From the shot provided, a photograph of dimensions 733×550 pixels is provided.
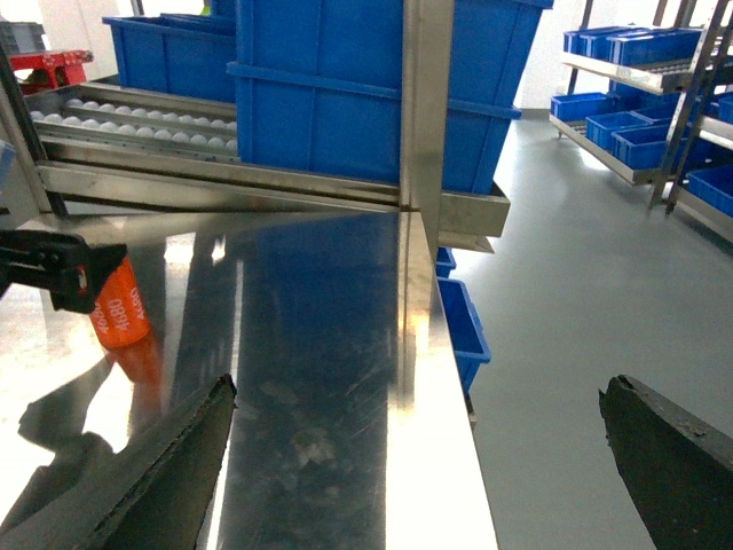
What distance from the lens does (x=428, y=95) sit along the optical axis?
0.65 metres

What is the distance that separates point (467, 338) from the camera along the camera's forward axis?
119.9 centimetres

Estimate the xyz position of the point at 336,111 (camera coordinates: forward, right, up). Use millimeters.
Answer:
(755, -65, 286)

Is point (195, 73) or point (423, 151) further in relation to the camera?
point (195, 73)

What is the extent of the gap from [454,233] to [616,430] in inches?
29.75

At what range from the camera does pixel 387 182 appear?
0.79 metres

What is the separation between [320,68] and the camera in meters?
0.73

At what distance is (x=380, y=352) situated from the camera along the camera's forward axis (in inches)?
17.17

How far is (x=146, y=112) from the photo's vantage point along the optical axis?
1.08m

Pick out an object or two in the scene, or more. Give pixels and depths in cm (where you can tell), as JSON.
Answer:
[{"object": "small blue bin", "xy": [464, 332]}, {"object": "capacitor", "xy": [121, 307], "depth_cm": 42.1}, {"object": "steel post", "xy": [426, 103], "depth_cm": 65.9}]

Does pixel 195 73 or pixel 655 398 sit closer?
pixel 655 398

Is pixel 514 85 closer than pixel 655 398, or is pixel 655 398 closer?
pixel 655 398

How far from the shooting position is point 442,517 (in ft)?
0.95

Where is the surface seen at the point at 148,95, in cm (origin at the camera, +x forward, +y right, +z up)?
(111.7, -55.8, 46.5)

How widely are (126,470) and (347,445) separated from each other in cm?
28.4

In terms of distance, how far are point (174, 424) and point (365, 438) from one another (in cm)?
28.0

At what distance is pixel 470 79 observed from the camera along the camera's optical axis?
0.72m

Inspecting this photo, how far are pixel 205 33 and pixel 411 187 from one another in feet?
2.46
